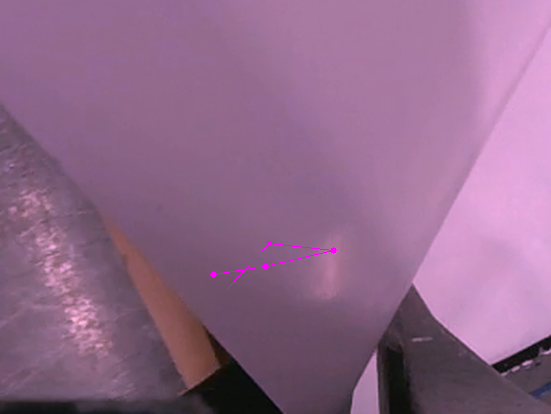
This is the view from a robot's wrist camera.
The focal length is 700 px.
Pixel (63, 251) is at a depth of 0.235m.
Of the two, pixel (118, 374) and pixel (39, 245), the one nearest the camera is pixel (39, 245).
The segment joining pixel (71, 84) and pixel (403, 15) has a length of 0.101m.
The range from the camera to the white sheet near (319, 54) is 0.215m.
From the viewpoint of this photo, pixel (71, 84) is 0.191m away.
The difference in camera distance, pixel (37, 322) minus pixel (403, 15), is 0.035m.
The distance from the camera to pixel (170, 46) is 0.193m.
